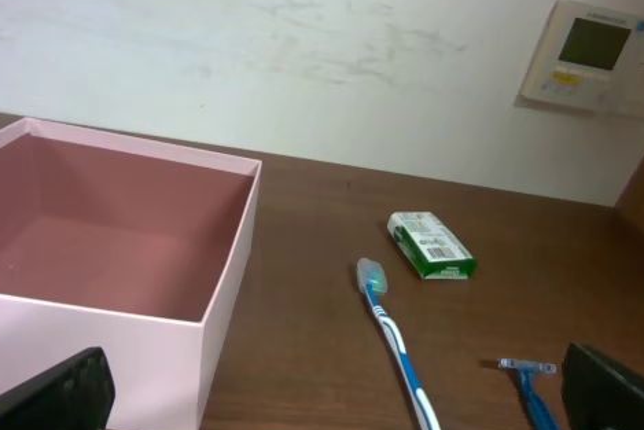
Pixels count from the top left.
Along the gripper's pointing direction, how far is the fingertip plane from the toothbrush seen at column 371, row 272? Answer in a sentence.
The forward distance from the fingertips along the gripper's pointing direction to the toothbrush seen at column 371, row 272 is 268 millimeters.
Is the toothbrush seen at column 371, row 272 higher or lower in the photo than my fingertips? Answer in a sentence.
In the photo, the toothbrush seen at column 371, row 272 appears higher than the fingertips.
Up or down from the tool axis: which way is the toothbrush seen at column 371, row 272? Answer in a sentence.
For pointing at the toothbrush seen at column 371, row 272, the required vertical shift in the gripper's frame is down.
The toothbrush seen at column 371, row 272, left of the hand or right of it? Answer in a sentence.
From the hand's current position, the toothbrush seen at column 371, row 272 is to the right.
